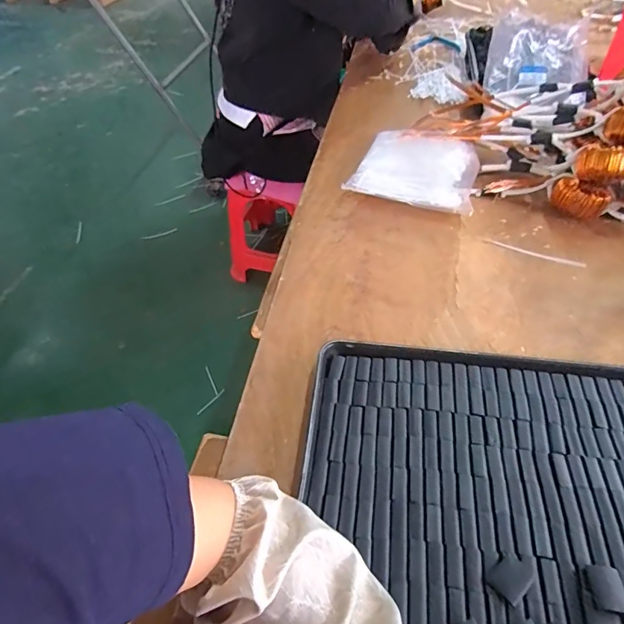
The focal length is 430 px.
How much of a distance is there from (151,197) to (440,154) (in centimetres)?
170.0

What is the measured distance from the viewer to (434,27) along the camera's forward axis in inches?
53.45

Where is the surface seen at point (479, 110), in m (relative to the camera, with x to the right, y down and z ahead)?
(0.326, -0.393, 0.836)

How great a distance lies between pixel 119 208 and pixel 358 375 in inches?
76.69

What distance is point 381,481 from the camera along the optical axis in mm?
403

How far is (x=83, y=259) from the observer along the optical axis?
1818mm

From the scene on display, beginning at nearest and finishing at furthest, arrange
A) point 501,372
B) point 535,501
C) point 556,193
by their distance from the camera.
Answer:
point 535,501, point 501,372, point 556,193

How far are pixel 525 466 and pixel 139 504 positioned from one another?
34.9 centimetres

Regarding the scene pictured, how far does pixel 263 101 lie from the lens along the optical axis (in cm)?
122.1

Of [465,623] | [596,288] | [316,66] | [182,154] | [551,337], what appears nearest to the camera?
[465,623]

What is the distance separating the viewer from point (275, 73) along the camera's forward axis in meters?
1.140

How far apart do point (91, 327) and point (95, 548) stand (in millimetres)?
1662

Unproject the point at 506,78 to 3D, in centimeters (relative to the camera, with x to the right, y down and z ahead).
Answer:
(38.2, -45.8, 84.5)

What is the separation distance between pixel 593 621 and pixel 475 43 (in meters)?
1.172

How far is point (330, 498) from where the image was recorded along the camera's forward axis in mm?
394

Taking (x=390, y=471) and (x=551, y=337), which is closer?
(x=390, y=471)

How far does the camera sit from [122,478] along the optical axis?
9.20 inches

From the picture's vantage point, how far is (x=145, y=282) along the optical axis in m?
1.759

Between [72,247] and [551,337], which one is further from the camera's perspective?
[72,247]

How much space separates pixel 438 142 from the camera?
77.5 cm

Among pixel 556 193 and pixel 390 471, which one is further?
pixel 556 193

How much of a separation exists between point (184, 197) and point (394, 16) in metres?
1.337

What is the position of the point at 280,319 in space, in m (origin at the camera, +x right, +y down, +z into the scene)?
(-0.041, 0.009, 0.561)
